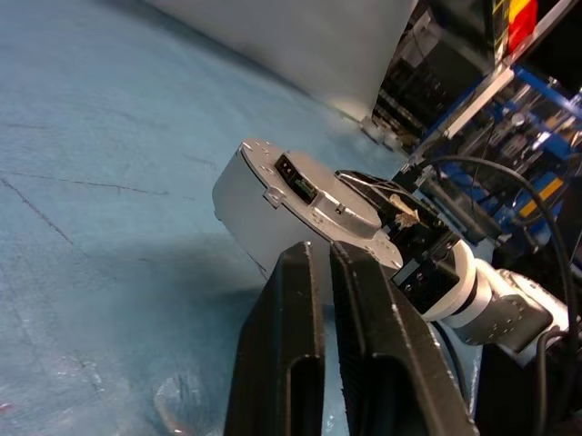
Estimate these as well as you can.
- In this picture, how far from the camera is the lid located at (x=318, y=195)? I need it in cm.
- I'd say 14.3 cm.
- please estimate depth for the surface at (x=210, y=415)
I need it in cm.
- Looks like 14.7 cm.
- Depth order question: does the surface at (x=59, y=268) come after the surface at (x=69, y=93) going away from the camera? True or false?
- False
- Is the surface at (x=51, y=295) farther from the camera than the surface at (x=468, y=288), or is it the other way around?
- It would be the surface at (x=468, y=288).
- From the camera, how far is the surface at (x=108, y=213)? I need it in cm.
- Around 19.4 cm.
